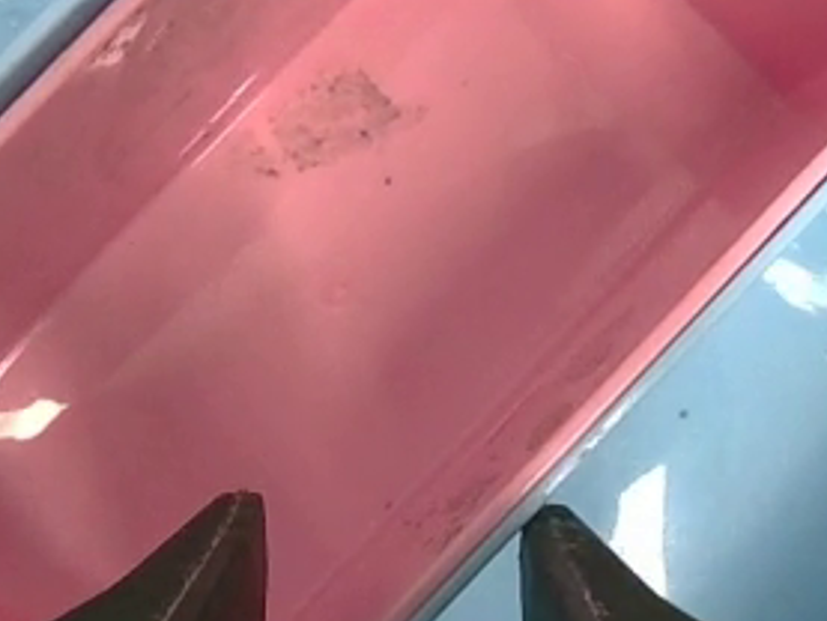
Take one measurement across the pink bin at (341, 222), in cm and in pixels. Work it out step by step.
Actual size ≈ 7.8 cm
Edge pixels: (78, 40), (526, 491)
Size in the image = √((526 - 78)² + (491 - 40)²) = 636 px
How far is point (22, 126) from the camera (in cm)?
14.2
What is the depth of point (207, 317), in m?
0.208
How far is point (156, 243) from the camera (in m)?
0.206
